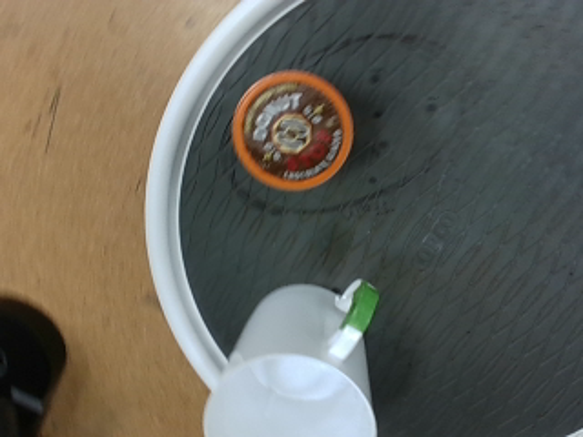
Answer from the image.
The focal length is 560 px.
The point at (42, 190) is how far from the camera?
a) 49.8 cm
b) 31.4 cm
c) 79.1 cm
a
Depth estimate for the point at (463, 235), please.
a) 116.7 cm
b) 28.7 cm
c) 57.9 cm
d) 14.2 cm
b
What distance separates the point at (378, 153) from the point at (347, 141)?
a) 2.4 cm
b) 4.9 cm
b
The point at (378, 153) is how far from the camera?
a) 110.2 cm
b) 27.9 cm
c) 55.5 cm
b
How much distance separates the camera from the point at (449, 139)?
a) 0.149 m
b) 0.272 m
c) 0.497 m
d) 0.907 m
b
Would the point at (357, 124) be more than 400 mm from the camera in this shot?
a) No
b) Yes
a
